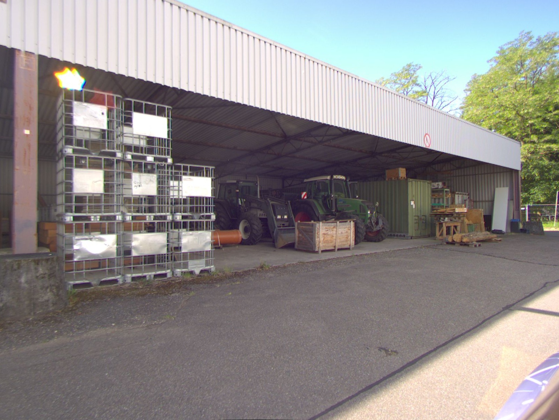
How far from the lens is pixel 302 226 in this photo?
38.6 ft

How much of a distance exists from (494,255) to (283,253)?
6.60m

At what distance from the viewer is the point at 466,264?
9344 millimetres

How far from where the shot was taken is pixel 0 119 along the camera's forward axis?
40.3 ft

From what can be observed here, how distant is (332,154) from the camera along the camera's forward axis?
2255 centimetres

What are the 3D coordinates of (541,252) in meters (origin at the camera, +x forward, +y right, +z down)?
(11.88, 8.52, 1.33)

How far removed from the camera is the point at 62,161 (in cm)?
668

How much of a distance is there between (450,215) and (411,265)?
30.1 feet

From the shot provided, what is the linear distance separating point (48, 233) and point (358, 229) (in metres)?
10.6

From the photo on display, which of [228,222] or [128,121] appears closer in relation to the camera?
[128,121]

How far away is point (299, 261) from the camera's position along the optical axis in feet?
30.6

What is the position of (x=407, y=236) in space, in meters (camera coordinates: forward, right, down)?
(17.31, 6.20, 1.25)

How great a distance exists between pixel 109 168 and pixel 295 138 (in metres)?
11.6

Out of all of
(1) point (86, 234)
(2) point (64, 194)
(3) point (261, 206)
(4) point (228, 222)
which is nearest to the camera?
(2) point (64, 194)

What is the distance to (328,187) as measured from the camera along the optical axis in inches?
613

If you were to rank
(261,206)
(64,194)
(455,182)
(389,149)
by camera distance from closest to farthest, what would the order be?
1. (64,194)
2. (261,206)
3. (389,149)
4. (455,182)

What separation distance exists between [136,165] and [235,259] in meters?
3.61

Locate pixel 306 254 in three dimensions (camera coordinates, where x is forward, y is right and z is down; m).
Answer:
(10.80, 0.82, 1.32)

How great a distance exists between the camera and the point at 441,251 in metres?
12.4

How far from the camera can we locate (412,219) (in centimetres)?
1746

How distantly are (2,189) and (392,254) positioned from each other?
1796 centimetres

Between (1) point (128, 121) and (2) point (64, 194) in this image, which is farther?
(1) point (128, 121)

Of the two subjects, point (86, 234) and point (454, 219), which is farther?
point (454, 219)
